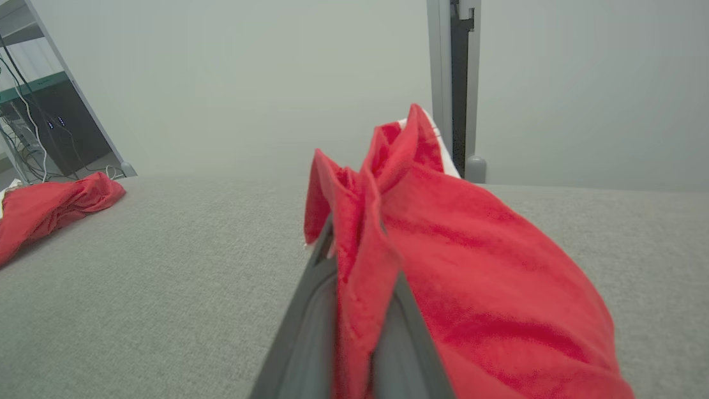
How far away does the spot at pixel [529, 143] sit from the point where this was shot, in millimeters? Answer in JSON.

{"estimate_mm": 560}

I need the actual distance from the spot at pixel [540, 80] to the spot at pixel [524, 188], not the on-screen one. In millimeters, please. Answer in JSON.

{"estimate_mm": 288}

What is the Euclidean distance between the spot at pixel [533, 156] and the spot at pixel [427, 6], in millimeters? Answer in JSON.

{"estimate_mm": 323}

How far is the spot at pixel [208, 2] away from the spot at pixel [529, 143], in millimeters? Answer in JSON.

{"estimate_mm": 669}

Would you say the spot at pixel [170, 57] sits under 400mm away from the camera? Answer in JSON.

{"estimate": false}

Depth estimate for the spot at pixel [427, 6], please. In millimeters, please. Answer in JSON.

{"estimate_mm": 493}

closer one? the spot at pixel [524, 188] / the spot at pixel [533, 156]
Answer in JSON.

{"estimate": "spot at pixel [524, 188]"}

